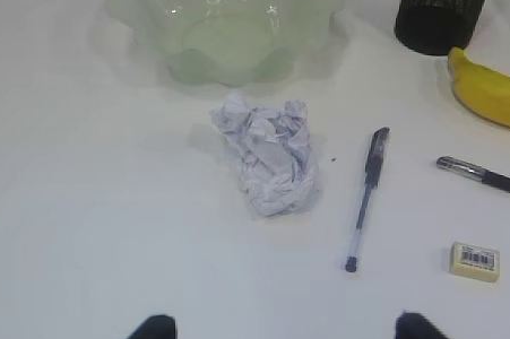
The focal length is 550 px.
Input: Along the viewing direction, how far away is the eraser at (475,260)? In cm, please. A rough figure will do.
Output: 40 cm.
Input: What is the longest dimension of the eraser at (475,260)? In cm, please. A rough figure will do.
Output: 3 cm.
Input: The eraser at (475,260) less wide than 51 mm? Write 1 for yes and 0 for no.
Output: 1
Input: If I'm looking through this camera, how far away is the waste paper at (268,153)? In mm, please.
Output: 420 mm.
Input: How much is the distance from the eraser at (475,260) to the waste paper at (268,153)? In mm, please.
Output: 169 mm.
